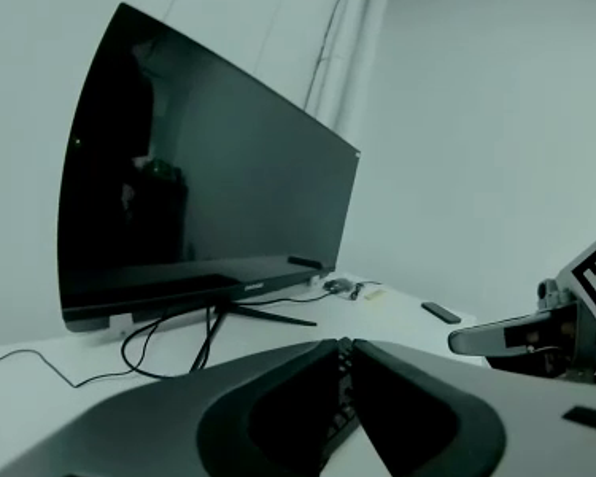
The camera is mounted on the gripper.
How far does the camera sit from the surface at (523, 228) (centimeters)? The depth is 66 cm.
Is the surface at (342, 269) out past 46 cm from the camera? yes
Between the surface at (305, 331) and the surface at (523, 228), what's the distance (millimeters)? Best guess: 864 mm.
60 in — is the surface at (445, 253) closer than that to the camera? yes
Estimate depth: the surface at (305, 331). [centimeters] 55 cm, roughly.
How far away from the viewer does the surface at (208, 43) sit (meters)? It's 0.46 m away.
